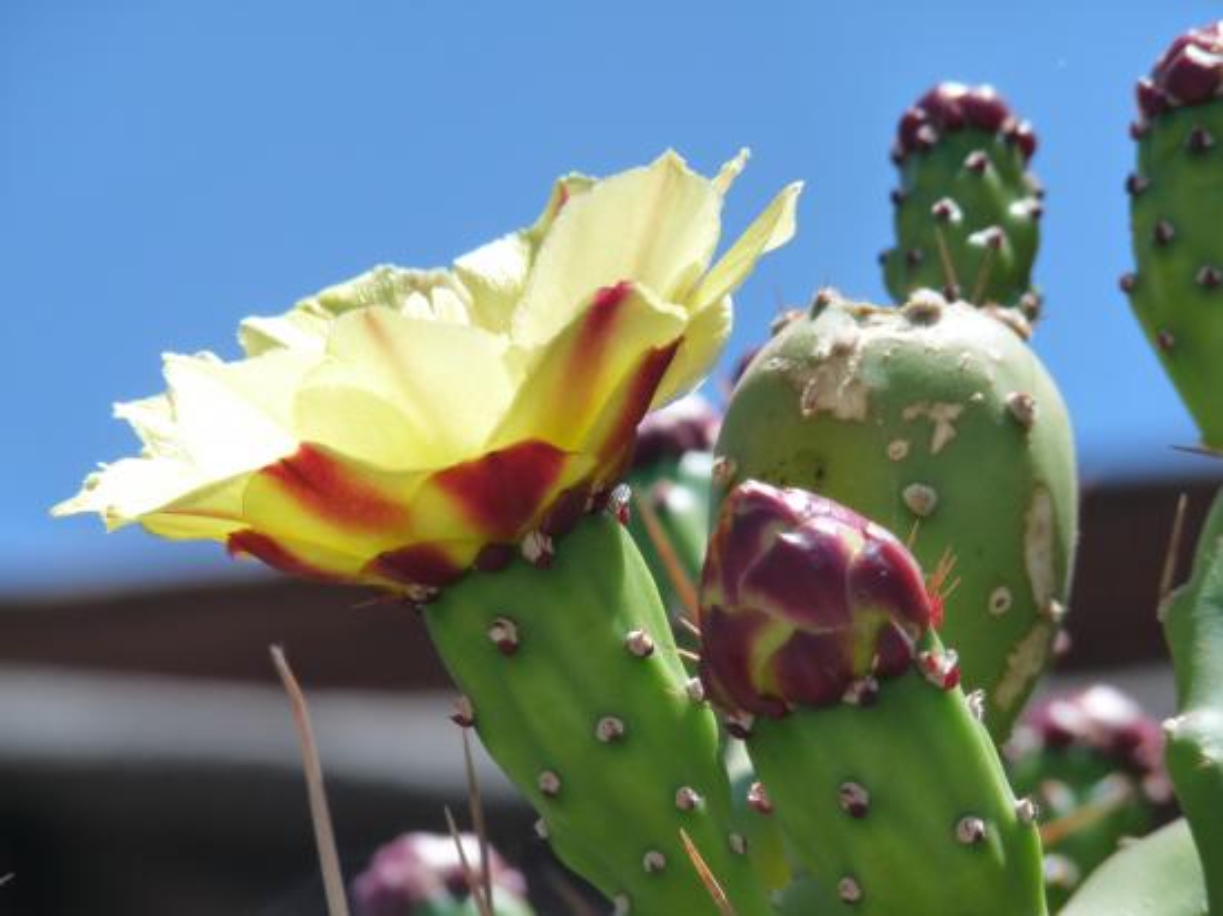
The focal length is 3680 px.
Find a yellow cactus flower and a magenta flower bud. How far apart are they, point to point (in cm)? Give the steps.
Yellow cactus flower: pixel (448, 394), depth ≈ 34.1 cm
Magenta flower bud: pixel (803, 601), depth ≈ 32.6 cm
Offset across the image ≈ 3.7 cm
Depth offset = 34.1 − 32.6 = 1.5 cm
Straight-line distance = √(offset across the image² + depth offset²) = √(3.7² + 1.5²) = 4.0 cm
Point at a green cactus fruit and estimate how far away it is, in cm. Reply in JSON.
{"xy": [928, 461], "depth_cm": 39.3}
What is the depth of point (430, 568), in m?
0.357
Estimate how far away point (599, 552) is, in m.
0.362
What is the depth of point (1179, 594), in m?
0.402
